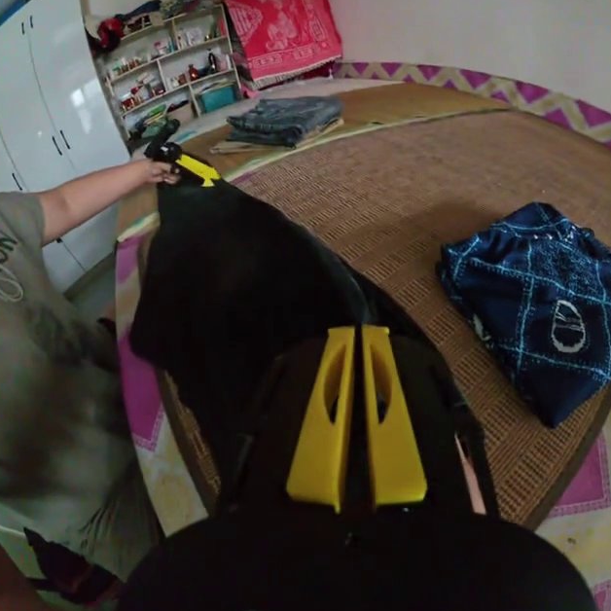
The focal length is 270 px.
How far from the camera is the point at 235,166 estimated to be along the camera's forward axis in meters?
0.885

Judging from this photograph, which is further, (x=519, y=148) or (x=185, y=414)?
(x=519, y=148)

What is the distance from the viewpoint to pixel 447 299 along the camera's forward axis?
1.155ft

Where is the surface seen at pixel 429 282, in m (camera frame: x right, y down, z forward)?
(0.181, -0.036, 0.379)

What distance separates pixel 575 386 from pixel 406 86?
7.529 ft

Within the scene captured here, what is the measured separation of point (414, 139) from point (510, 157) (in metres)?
0.319

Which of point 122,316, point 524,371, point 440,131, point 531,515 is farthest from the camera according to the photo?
point 440,131

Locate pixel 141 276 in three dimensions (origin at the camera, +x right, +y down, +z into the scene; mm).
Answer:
(-389, -71, 605)

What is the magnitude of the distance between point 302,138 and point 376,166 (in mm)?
310

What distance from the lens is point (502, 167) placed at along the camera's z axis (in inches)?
23.51

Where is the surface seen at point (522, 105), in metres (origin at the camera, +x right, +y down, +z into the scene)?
(1.249, -1.303, 1.099)

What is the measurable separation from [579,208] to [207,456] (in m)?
0.911

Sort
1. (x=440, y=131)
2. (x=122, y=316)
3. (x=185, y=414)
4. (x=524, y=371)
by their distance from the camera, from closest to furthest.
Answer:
(x=524, y=371), (x=185, y=414), (x=122, y=316), (x=440, y=131)

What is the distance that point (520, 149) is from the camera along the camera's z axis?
0.686 metres

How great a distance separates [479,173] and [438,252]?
382mm

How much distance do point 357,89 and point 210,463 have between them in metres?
2.283

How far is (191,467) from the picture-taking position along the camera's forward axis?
298 millimetres

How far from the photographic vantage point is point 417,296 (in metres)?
0.368

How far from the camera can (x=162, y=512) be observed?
0.270 meters

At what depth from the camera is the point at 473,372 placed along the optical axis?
278 millimetres

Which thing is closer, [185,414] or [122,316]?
[185,414]

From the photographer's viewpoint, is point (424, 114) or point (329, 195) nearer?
point (329, 195)

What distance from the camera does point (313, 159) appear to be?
78.1 centimetres
